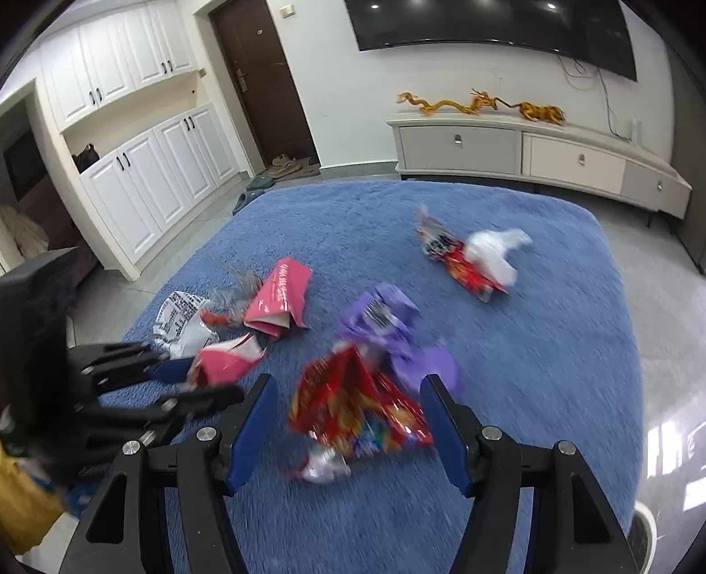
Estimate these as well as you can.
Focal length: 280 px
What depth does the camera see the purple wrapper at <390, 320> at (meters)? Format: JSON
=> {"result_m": 0.165}
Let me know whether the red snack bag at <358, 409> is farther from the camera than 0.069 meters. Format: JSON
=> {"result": true}
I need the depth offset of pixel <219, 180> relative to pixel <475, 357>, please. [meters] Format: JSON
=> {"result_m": 2.062}
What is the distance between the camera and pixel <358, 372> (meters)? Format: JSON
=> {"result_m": 0.137}
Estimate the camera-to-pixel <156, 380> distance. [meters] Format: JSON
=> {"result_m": 0.143}
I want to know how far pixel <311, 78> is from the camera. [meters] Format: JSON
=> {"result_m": 1.311}
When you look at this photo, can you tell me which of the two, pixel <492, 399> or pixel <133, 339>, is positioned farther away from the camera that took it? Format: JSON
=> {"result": "pixel <133, 339>"}
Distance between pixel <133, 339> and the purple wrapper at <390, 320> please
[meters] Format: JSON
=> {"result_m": 0.358}
